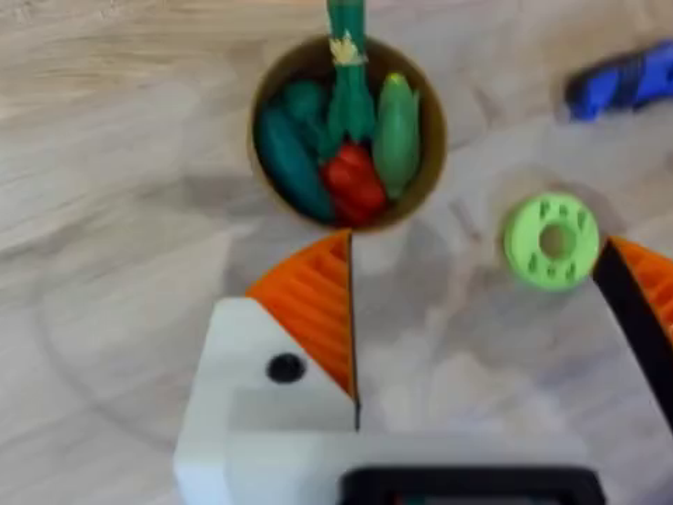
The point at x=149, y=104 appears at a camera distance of 44 cm.
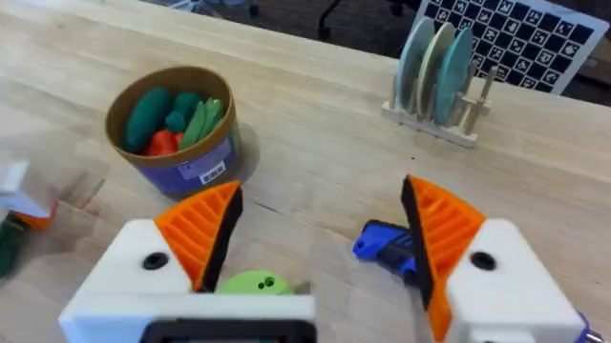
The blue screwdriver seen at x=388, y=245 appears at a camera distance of 34 cm.
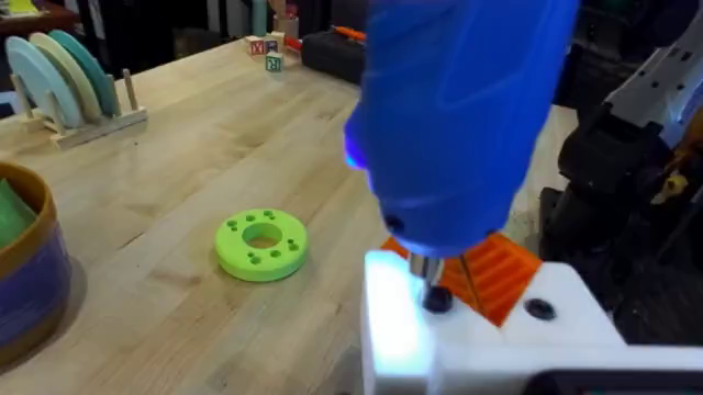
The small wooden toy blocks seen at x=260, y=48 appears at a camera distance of 88 cm.
